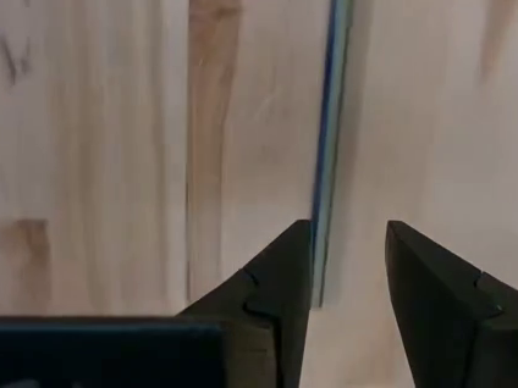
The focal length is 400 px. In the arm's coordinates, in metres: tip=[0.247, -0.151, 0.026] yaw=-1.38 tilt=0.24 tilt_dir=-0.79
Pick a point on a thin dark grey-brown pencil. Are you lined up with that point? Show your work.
Thin dark grey-brown pencil: pixel (329, 121)
Going straight down, the gripper lands at: (323, 197)
Offset right in the image ≈ 0.002 m
Offset up in the image ≈ 0.029 m
Image right, in the arm's axes = (cos(yaw), sin(yaw)) = (cos(-1.38), sin(-1.38)) = (0.190, -0.982)
Image up, in the arm's axes = (-sin(yaw), cos(yaw)) = (0.982, 0.190)
Move = offset right × image right + offset up × image up = 0.002 × (0.190, -0.982) + 0.029 × (0.982, 0.190) = (0.029, 0.004) m
Goal = tip + move = (0.247, -0.151) + (0.029, 0.004) = (0.276, -0.147) m
Length of the move = √(0.029² + 0.004²) = 0.029 m
Lined up (within 0.02 m)? 0.029 ≥ 0.02, so no
